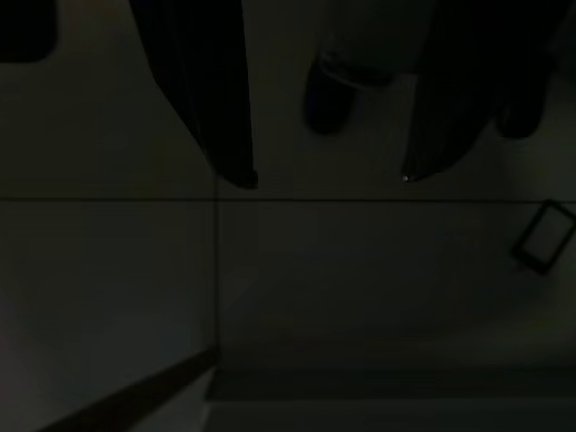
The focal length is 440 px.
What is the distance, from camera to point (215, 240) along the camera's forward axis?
2.273 feet

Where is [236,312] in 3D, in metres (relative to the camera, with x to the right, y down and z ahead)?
(-0.082, 0.156, 0.701)

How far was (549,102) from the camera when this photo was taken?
26.34 inches

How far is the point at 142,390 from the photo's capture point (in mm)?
486

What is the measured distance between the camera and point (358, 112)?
669 millimetres

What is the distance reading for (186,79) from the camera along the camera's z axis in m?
0.07

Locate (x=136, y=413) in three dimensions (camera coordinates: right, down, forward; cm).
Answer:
(-15.9, 20.8, 45.3)

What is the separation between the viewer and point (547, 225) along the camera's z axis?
679mm

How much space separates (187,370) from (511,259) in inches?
20.44

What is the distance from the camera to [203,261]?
0.70 metres

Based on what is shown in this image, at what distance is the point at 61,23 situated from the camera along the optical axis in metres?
0.67

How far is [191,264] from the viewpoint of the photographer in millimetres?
697

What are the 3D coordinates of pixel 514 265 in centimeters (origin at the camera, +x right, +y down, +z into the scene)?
(36.0, 7.8, 68.3)
